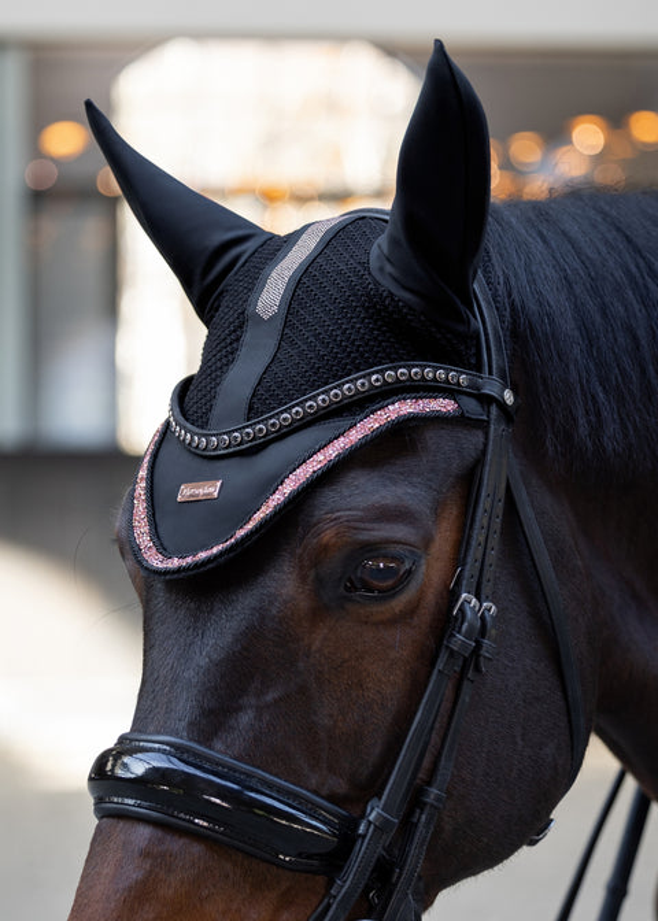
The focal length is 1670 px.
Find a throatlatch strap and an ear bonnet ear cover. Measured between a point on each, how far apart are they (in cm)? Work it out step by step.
Throatlatch strap: pixel (554, 614), depth ~ 118.7 cm
Ear bonnet ear cover: pixel (299, 341), depth ~ 115.8 cm
Difference in the image plane ~ 26.3 cm
Depth difference = 118.7 - 115.8 = 2.9 cm
Straight-line distance = sqrt(difference in the image plane**2 + depth difference**2) = sqrt(26.3**2 + 2.9**2) = 26.5 cm
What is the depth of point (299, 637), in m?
1.087
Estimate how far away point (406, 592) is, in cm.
111.0
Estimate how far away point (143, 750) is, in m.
1.077
